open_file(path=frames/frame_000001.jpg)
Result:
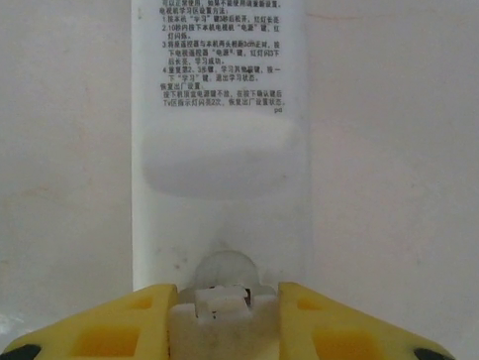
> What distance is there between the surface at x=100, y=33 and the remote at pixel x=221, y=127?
They're about 1.9 inches apart.
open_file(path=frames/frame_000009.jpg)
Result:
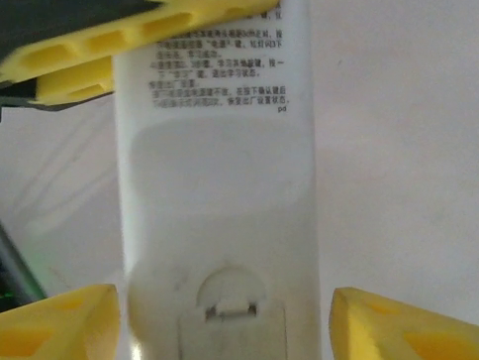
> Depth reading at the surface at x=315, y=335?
3.6 inches, roughly.
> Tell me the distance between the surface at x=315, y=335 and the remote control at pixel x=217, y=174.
I get 1.8 inches.
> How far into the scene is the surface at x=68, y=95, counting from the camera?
Looks like 3.9 inches.
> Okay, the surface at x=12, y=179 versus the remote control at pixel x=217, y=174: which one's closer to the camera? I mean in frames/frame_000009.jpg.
The remote control at pixel x=217, y=174 is the nearer one.
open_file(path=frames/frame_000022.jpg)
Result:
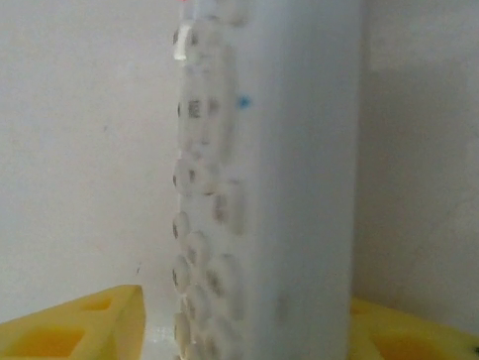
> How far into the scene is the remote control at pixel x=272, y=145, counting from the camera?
Somewhere near 2.0 inches.
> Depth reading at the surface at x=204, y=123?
Close to 2.6 inches.
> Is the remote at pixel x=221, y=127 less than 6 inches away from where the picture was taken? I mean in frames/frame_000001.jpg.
Yes
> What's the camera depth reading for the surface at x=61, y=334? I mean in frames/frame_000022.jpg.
That's 2.8 inches.
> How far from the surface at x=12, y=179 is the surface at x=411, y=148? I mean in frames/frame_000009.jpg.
I'd say 13.8 inches.
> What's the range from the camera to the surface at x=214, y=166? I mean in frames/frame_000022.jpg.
It's roughly 2.5 inches from the lens.
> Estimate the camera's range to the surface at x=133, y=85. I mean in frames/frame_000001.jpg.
Estimated at 3.9 inches.
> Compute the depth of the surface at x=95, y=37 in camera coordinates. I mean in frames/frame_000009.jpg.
2.5 inches, roughly.
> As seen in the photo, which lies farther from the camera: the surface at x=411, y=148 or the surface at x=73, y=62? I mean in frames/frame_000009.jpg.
It's the surface at x=411, y=148.
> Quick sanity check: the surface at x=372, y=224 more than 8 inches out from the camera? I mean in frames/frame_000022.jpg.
No
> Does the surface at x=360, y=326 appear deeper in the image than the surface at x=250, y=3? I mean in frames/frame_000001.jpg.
No
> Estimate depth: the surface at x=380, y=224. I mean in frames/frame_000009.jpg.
Looks like 9.2 inches.
